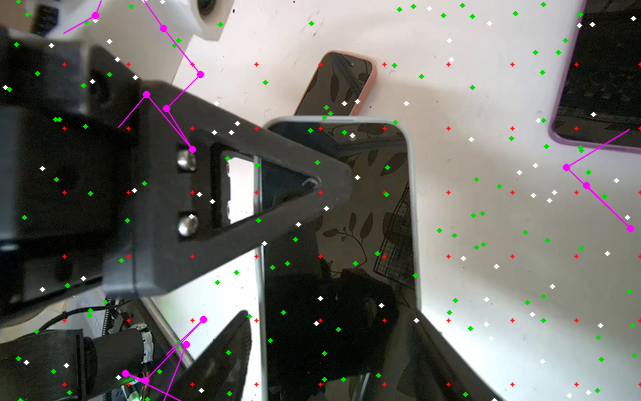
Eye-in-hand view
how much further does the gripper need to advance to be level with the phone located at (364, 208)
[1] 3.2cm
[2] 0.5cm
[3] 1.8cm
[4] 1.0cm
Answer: [1]
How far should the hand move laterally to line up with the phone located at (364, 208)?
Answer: right: 1.9cm
